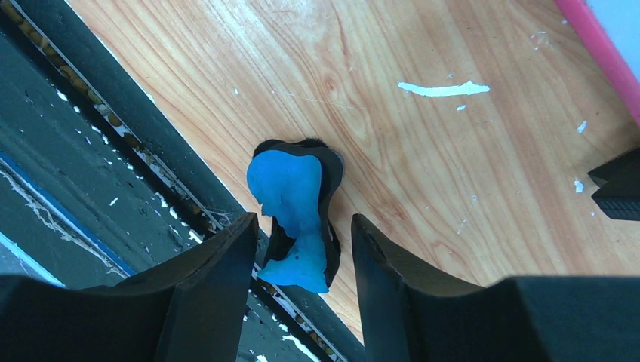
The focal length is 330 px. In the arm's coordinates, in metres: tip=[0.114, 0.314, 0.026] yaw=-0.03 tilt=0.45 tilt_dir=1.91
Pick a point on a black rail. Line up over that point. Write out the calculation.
Black rail: pixel (113, 136)
Spot straight below the gripper: (304, 221)
Gap right in the image ≈ -0.106 m
Gap up in the image ≈ 0.029 m
Image right, in the arm's axes = (cos(yaw), sin(yaw)) = (cos(-0.03), sin(-0.03)) = (1.000, -0.030)
Image up, in the arm's axes = (-sin(yaw), cos(yaw)) = (0.030, 1.000)
Move = gap right · image right + gap up · image up = -0.106 · (1.000, -0.030) + 0.029 · (0.030, 1.000) = (-0.105, 0.032) m
Target = tip + move = (0.114, 0.314) + (-0.105, 0.032) = (0.009, 0.346) m
Distance to move = √((-0.105)² + 0.032²) = 0.110 m
Lined up before moving (within 0.02 m)? 0.110 ≥ 0.02, so no
